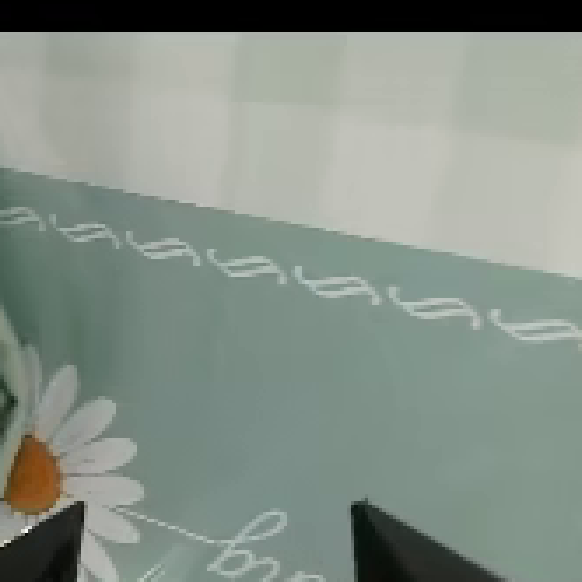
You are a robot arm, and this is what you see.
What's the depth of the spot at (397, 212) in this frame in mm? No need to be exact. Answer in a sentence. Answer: The spot at (397, 212) is at a depth of 285 mm.
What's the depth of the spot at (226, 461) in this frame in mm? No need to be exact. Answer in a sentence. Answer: The spot at (226, 461) is at a depth of 313 mm.
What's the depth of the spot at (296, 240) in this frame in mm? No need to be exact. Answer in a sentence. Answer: The spot at (296, 240) is at a depth of 296 mm.
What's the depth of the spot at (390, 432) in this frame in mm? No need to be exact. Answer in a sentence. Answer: The spot at (390, 432) is at a depth of 289 mm.
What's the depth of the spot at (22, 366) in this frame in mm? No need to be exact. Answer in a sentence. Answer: The spot at (22, 366) is at a depth of 335 mm.
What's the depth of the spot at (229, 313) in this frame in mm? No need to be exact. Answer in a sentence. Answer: The spot at (229, 313) is at a depth of 307 mm.
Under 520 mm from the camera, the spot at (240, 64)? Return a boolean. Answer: true
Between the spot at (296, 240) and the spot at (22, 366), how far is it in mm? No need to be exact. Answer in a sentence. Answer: A straight line from the spot at (22, 366) to the spot at (296, 240) would be 133 mm long.
